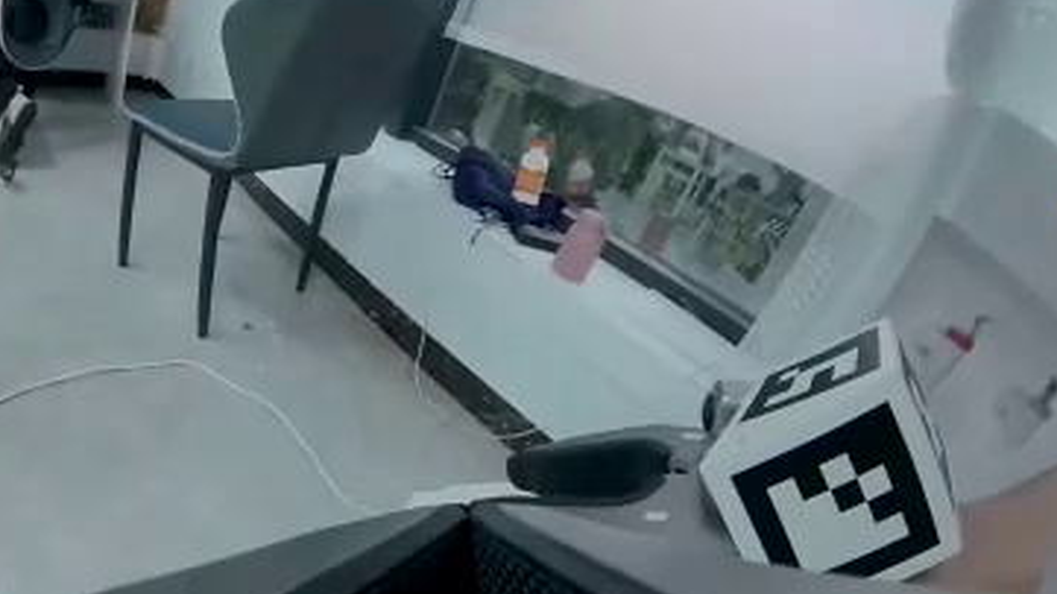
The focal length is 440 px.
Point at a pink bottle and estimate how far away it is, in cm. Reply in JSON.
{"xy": [584, 241], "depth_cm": 84.2}
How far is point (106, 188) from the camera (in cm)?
121.4
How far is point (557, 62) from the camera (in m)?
1.122
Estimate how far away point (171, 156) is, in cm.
158.9
